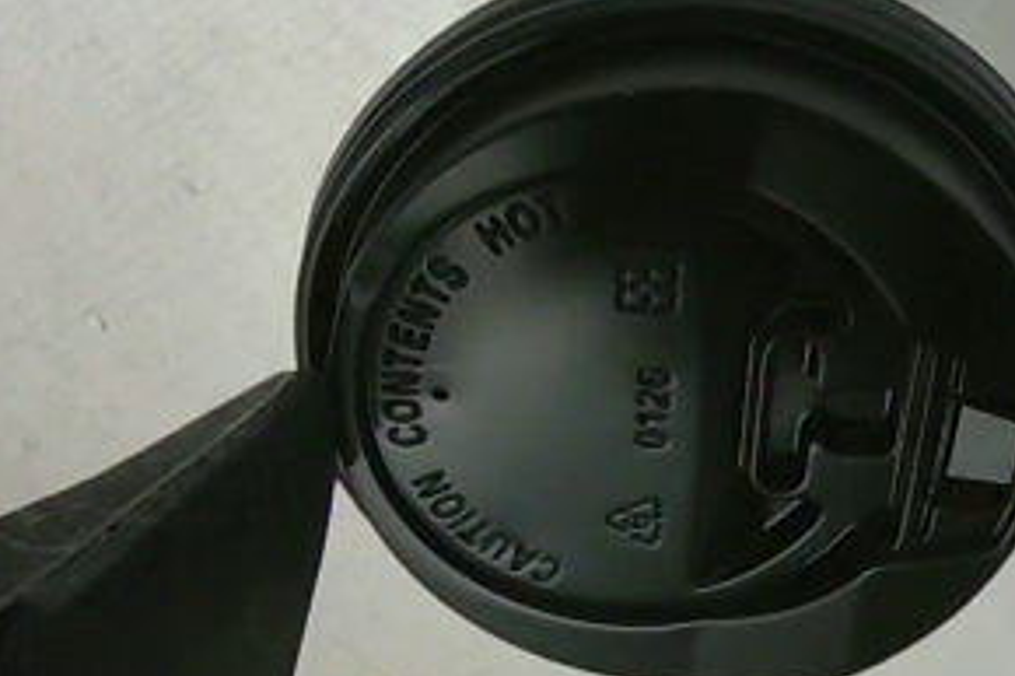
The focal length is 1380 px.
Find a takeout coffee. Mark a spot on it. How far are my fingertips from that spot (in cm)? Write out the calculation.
Where the fingertips would meet: at (683, 411), depth: about 14.9 cm
Takeout coffee: at (684, 383), depth: about 14.6 cm
Ahead = object depth - fingertip depth = 14.6 - 14.9 = -0.3 cm
Right of the fingertips: about 0.0 cm
Down from the fingertips: about -0.3 cm
Distance = sqrt(ahead^2 + right^2 + down^2) = sqrt((-0.3)^2 + 0.0^2 + (-0.3)^2) = 0.4 cm
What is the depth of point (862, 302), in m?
0.140
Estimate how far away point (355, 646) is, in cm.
32.4
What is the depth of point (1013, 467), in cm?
14.7
